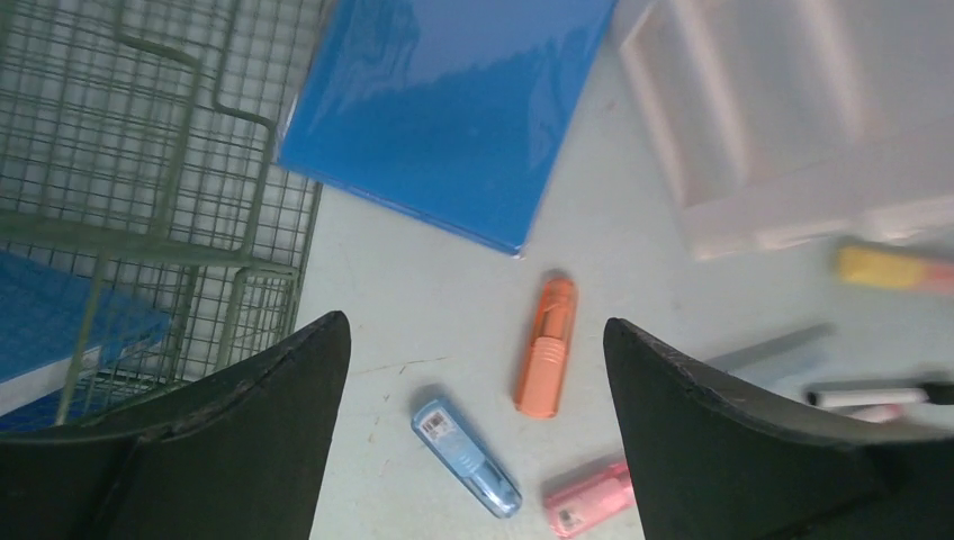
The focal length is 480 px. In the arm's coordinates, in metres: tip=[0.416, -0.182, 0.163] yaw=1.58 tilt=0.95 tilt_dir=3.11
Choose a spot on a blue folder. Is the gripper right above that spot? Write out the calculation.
Blue folder: pixel (429, 120)
Spot straight below the gripper: (464, 316)
Offset right in the picture ≈ -0.022 m
Offset up in the picture ≈ 0.120 m
Picture right, in the arm's axes = (cos(yaw), sin(yaw)) = (cos(1.58), sin(1.58)) = (-0.009, 1.000)
Picture up, in the arm's axes = (-sin(yaw), cos(yaw)) = (-1.000, -0.009)
Move = offset right * picture right + offset up * picture up = -0.022 * (-0.009, 1.000) + 0.120 * (-1.000, -0.009) = (-0.120, -0.023) m
Target = tip + move = (0.416, -0.182) + (-0.120, -0.023) = (0.296, -0.205) m
Length of the move = sqrt((-0.120)^2 + (-0.023)^2) = 0.122 m
Lined up (within 0.02 m)? 0.122 >= 0.02, so no
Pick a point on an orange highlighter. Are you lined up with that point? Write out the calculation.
Orange highlighter: pixel (548, 351)
Spot straight below the gripper: (464, 316)
Offset right in the picture ≈ 0.050 m
Offset up in the picture ≈ -0.021 m
Picture right, in the arm's axes = (cos(yaw), sin(yaw)) = (cos(1.58), sin(1.58)) = (-0.009, 1.000)
Picture up, in the arm's axes = (-sin(yaw), cos(yaw)) = (-1.000, -0.009)
Move = offset right * picture right + offset up * picture up = 0.050 * (-0.009, 1.000) + (-0.021) * (-1.000, -0.009) = (0.021, 0.050) m
Target = tip + move = (0.416, -0.182) + (0.021, 0.050) = (0.437, -0.132) m
Length of the move = sqrt(0.021^2 + 0.050^2) = 0.054 m
Lined up (within 0.02 m)? 0.054 >= 0.02, so no
